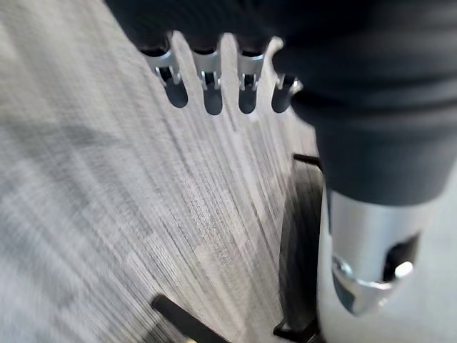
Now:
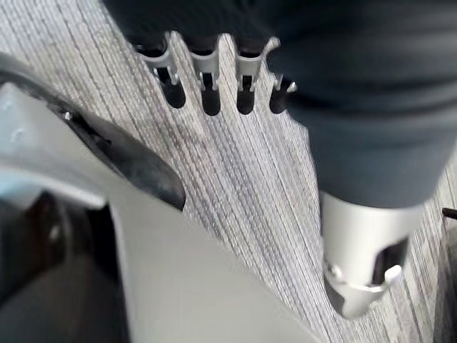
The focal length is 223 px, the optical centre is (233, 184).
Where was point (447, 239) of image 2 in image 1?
[295, 176]
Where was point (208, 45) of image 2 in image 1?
on the gripper
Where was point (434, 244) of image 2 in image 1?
[282, 179]
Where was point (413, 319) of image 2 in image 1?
[260, 233]
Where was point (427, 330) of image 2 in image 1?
[274, 242]
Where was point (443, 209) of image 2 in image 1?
[293, 153]
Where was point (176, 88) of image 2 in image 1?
on the gripper
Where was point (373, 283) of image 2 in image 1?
on the gripper
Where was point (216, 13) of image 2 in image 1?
on the gripper
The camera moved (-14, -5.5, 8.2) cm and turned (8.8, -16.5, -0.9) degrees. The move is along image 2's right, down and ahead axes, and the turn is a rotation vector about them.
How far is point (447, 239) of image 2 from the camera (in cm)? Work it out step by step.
In image 1: (295, 176)
Lens distortion: small
With the camera's turn undone = (295, 176) rotated by (-8.8, 16.5, 0.9) degrees = (373, 214)
Disparity in x = 373 − 447 = -74 px
Pixels from centre = 373 − 233 = 140 px
Depth = (focal length × move right − pixels from centre × move ahead) / disparity = (223 × (-14) − 140 × 8.2) / (-74) = (-3122 − 1148) / (-74) = -4270 / (-74) = 57.7 cm
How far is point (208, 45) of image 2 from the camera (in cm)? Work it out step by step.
In image 1: it moves with the camera, so can't triangulate
Estimated depth ≈ 10.2 cm
